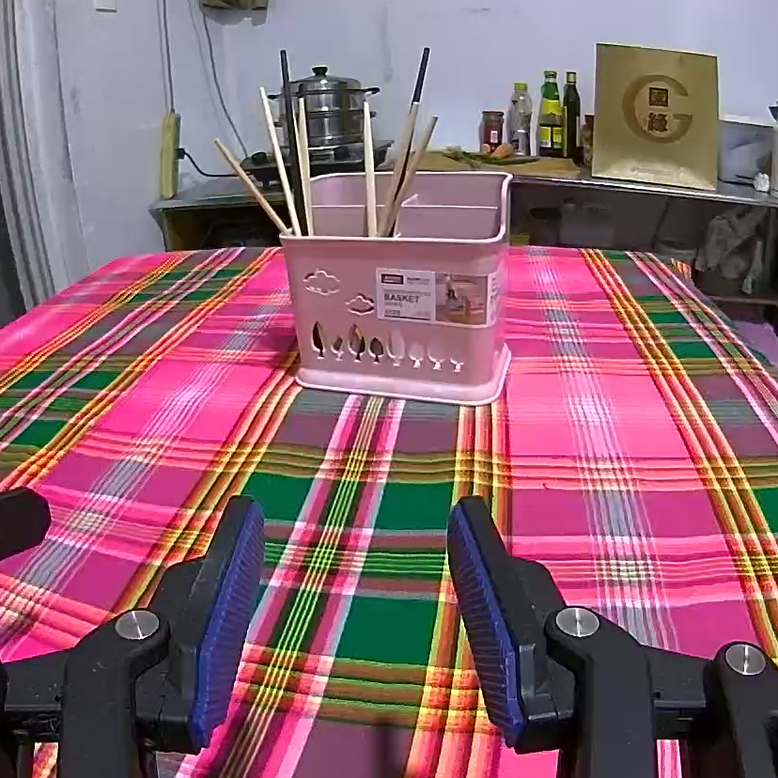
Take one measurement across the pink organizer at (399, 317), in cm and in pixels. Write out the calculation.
True size: about 14.3 cm
Opposite edges: (289, 287), (504, 288)
Size in pixels = sqrt((504 - 289)^2 + (288 - 287)^2) = 215 px
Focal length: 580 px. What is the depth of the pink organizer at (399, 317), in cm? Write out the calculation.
Depth = focal length * true size / size in pixels = 580 * 14.3 / 215 = 38.6 cm
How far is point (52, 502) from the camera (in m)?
0.305
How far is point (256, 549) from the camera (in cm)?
11.0
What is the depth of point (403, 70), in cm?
157.9
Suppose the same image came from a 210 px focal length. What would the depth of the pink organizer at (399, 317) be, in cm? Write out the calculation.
Depth = focal length * true size / size in pixels = 210 * 14.3 / 215 = 14.0 cm
